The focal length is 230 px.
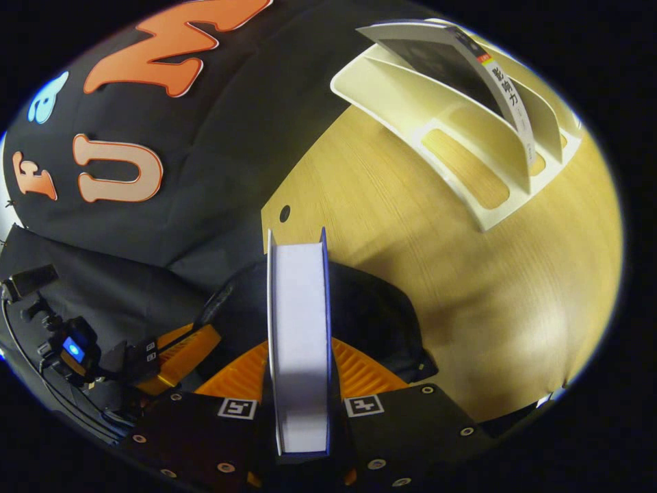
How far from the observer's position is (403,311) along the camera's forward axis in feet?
0.96

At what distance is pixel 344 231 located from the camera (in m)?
0.44

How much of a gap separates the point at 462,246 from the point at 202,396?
315 mm

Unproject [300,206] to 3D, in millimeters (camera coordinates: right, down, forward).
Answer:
(-73, -123, 581)

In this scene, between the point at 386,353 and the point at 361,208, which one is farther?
the point at 361,208

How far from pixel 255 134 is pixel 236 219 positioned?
0.40 metres

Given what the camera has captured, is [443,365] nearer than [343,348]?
No

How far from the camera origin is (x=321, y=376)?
3.99 inches

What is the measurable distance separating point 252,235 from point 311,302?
0.79 m

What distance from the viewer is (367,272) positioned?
0.38 m

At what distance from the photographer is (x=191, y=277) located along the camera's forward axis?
79.1cm

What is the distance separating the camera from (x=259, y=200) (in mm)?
717

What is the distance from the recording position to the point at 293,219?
0.59 meters

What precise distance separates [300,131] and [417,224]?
0.42 meters

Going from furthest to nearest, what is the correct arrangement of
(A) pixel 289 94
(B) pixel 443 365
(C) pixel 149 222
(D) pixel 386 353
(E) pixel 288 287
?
(C) pixel 149 222 → (A) pixel 289 94 → (D) pixel 386 353 → (B) pixel 443 365 → (E) pixel 288 287

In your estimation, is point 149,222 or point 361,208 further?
point 149,222

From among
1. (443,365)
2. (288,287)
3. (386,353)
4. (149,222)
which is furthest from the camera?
(149,222)

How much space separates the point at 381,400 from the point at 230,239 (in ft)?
2.95

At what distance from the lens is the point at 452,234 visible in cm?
27.4

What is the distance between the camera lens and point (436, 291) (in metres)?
0.28

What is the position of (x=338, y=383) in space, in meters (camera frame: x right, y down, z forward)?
(0.008, 0.073, 0.086)

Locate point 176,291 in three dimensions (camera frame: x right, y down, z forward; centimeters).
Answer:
(-58.6, 19.9, 68.9)

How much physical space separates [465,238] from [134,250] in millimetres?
1066
